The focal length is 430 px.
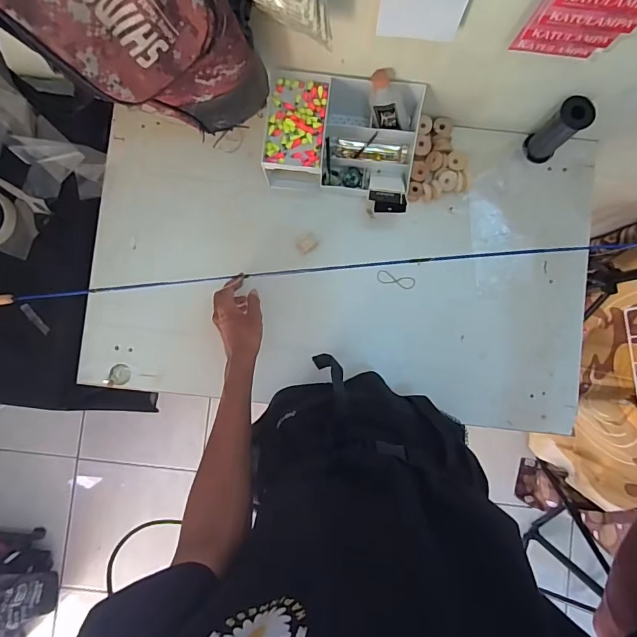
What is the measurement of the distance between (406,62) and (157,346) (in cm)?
56.5

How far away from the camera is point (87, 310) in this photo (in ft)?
2.325

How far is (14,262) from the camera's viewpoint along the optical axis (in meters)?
0.701

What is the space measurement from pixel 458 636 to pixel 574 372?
49.2 cm

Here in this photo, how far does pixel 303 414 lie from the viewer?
504 millimetres

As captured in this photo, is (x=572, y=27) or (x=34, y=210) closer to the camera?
(x=572, y=27)

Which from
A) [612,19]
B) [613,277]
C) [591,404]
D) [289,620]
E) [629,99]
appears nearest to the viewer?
[289,620]

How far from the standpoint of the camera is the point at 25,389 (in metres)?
0.694

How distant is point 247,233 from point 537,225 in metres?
0.485

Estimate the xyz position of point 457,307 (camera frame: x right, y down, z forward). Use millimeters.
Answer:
(229, -18, 718)

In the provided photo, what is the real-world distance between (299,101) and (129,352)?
18.87 inches

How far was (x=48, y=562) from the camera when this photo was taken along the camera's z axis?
130.9cm

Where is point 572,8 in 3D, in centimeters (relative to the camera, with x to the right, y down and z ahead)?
(26.0, -31.8, 44.4)

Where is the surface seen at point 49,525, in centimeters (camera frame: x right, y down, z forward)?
(-83.9, 64.6, 135.4)

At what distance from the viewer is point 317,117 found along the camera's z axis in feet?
2.121

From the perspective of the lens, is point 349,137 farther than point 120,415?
No

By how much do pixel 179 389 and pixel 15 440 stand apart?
98.4 centimetres

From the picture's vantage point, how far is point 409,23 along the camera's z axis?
1.659 ft

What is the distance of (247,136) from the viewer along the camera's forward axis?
28.77 inches

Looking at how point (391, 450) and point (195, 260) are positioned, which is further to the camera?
point (195, 260)

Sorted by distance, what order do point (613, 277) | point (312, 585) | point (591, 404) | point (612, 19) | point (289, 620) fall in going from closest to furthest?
point (289, 620) → point (312, 585) → point (612, 19) → point (613, 277) → point (591, 404)

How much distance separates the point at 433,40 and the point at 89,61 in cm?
38.9

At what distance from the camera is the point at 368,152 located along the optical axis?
0.727m
